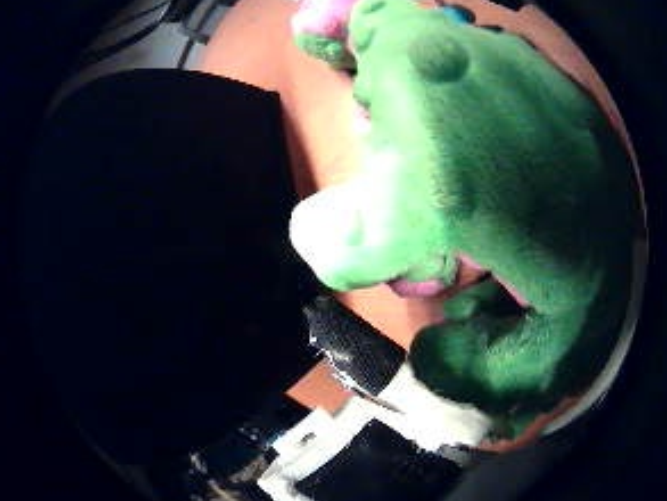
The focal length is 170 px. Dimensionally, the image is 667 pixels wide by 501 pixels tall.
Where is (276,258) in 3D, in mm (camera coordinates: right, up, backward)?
(-39, -6, -115)

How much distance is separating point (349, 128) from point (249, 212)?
84 mm

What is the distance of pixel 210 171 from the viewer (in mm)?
81

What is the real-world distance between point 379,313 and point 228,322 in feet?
0.320

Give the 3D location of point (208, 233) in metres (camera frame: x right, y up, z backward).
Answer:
(-0.069, 0.009, -0.081)

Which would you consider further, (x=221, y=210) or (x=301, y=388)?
(x=301, y=388)

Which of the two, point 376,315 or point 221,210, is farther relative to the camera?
point 376,315

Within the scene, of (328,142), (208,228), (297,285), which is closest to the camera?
(208,228)

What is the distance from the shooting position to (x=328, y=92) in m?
0.092

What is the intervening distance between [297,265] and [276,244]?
2.3 centimetres

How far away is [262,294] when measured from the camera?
0.345 feet

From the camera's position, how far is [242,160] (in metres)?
0.097

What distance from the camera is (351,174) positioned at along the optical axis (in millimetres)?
102

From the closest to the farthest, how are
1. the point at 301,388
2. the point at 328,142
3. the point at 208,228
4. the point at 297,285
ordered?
the point at 208,228 < the point at 328,142 < the point at 297,285 < the point at 301,388

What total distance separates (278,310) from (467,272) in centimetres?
11.9

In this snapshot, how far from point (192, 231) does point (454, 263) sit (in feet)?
0.426

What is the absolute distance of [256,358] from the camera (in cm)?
9.5

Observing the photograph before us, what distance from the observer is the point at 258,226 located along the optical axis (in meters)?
0.106

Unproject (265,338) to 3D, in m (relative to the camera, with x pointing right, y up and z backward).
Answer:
(-0.045, -0.059, -0.102)

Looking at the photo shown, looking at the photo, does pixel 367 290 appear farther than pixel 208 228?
Yes

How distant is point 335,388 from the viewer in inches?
7.10

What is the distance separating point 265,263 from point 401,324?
0.330 ft

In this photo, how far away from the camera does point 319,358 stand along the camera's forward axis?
0.139m
